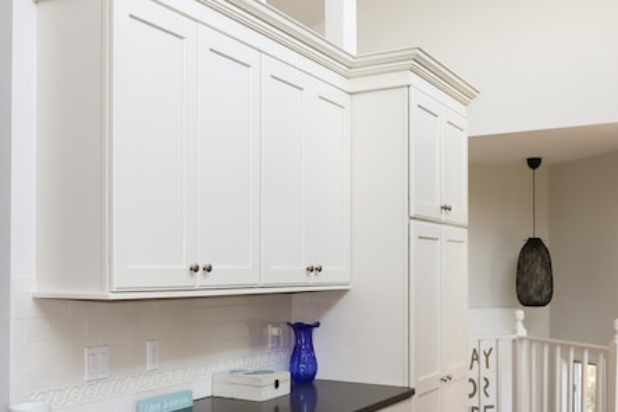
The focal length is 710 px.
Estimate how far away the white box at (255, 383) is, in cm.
294.7
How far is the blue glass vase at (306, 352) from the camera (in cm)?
333.0
